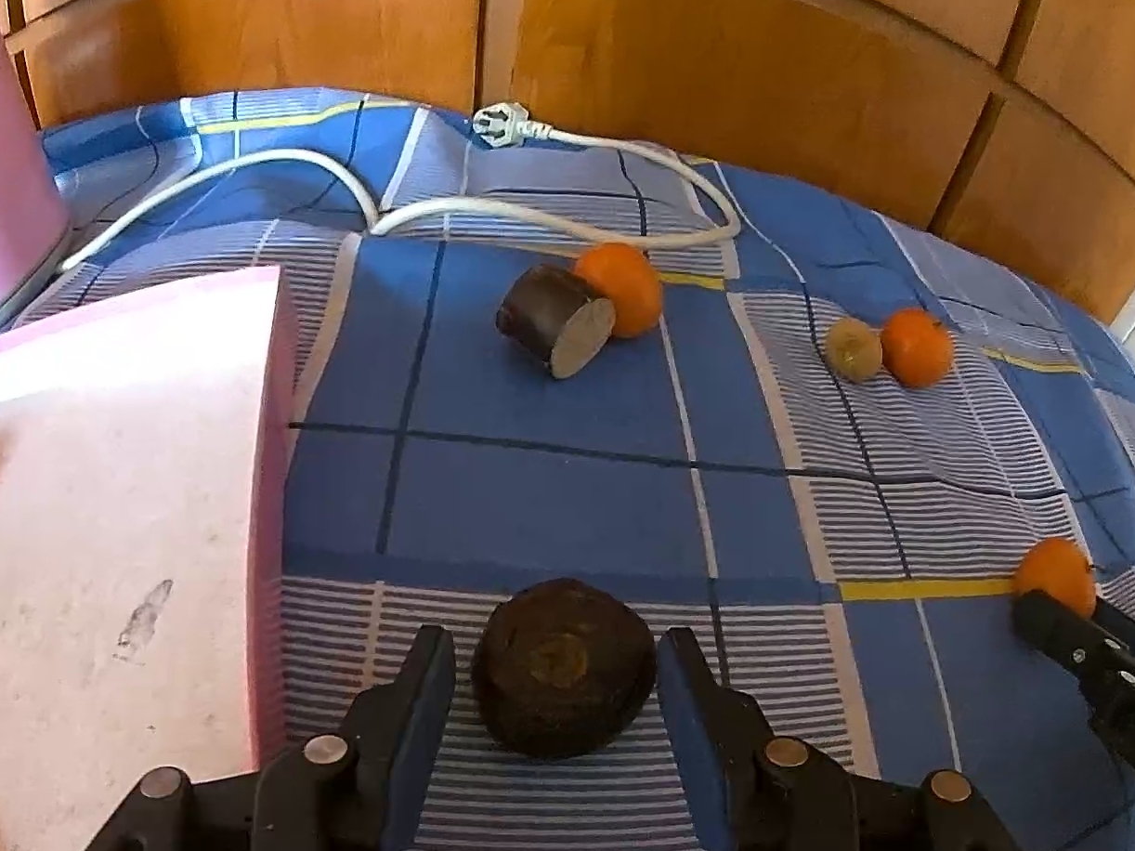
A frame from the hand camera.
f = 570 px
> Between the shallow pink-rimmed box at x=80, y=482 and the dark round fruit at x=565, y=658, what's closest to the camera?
The dark round fruit
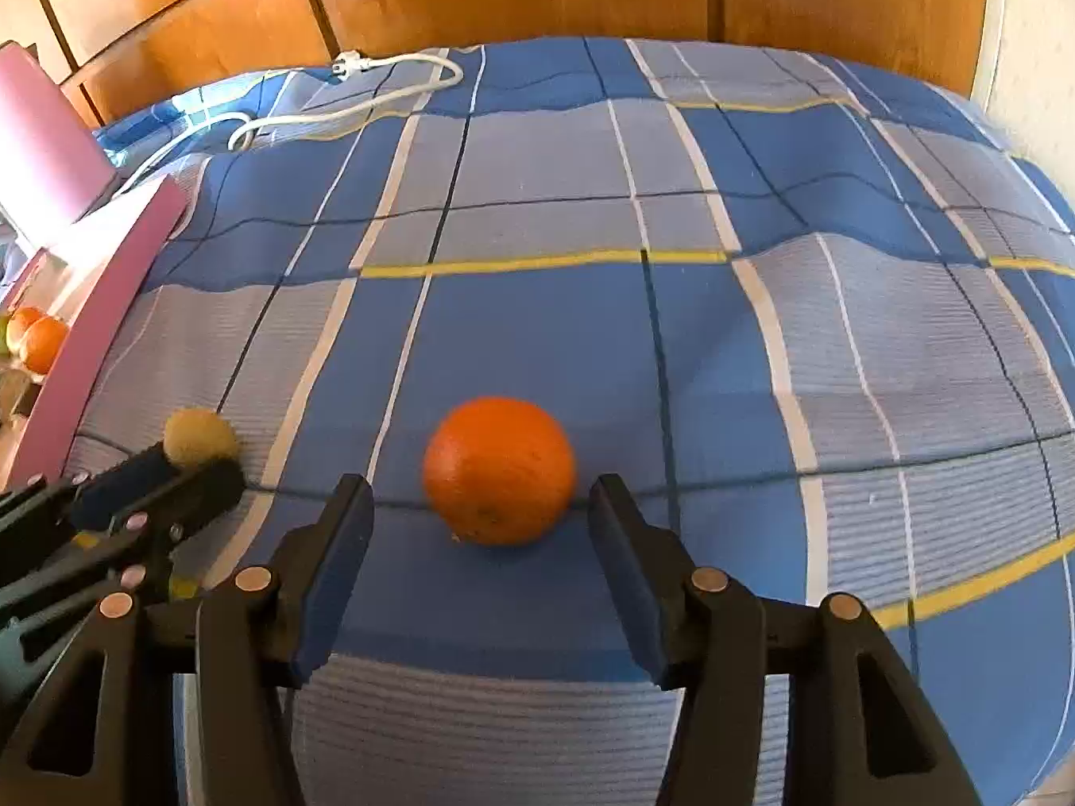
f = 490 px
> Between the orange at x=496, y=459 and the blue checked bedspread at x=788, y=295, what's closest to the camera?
The orange
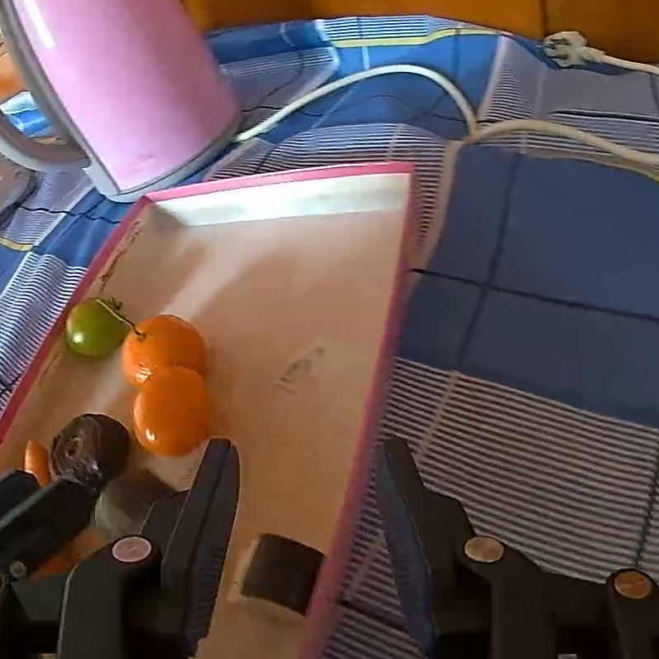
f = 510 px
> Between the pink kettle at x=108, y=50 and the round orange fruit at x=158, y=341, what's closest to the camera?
The round orange fruit
